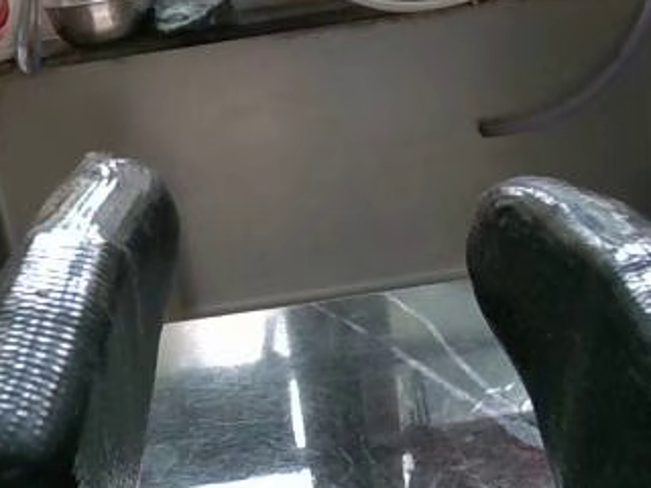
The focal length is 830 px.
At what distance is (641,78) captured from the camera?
0.601 metres

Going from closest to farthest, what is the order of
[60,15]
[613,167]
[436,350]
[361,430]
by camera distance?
[361,430], [436,350], [60,15], [613,167]

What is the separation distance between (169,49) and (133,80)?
0.035 meters

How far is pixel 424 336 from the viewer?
192 millimetres

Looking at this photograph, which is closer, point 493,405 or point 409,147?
point 493,405

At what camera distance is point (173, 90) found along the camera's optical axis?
22.60 inches

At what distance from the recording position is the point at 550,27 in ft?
1.909

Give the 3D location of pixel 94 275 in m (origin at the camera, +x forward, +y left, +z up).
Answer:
(0.070, 0.019, -0.003)

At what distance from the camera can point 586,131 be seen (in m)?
0.613

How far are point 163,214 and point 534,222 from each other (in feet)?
0.136

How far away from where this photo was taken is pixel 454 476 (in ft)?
0.494

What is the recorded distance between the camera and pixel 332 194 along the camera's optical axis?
61.4 centimetres

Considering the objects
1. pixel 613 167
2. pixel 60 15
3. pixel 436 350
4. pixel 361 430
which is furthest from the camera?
pixel 613 167

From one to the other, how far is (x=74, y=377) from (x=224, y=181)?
0.548 metres

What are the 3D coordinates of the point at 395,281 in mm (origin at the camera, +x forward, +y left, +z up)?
(644, -53, -27)

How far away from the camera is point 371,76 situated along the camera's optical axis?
0.583 meters

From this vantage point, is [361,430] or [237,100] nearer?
[361,430]

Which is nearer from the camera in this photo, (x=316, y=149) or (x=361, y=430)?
(x=361, y=430)

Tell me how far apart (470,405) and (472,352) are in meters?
0.018

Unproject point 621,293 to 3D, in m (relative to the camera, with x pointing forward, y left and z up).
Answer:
(0.073, -0.025, -0.004)

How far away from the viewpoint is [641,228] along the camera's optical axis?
81 millimetres

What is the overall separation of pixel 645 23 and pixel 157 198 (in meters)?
0.564

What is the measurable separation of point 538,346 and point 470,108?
20.76 inches
